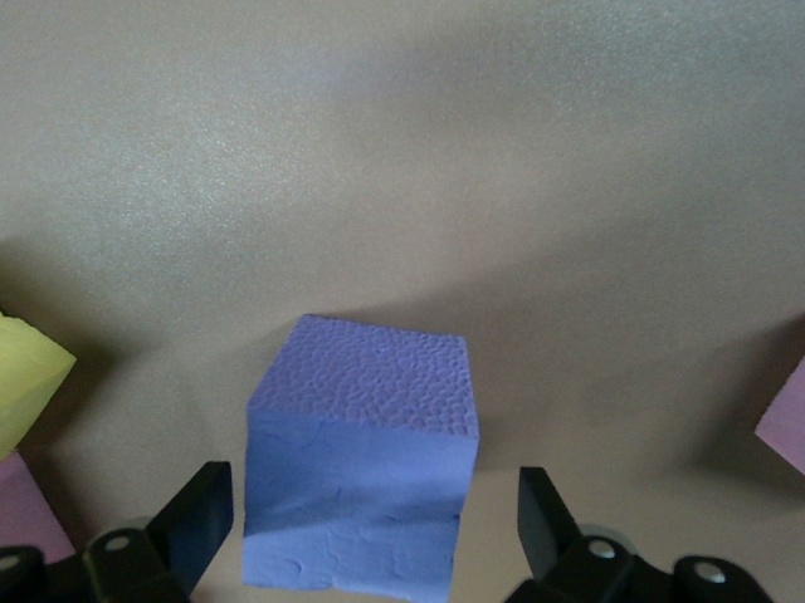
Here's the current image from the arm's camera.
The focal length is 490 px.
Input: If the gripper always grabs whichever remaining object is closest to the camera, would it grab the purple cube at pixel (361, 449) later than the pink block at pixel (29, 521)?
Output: No.
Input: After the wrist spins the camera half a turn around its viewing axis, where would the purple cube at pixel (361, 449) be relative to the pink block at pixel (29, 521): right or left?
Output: Left.
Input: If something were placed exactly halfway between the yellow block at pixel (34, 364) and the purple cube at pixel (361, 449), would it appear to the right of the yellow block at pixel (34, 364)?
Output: Yes.
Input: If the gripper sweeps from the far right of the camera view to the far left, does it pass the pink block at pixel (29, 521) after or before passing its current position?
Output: After.
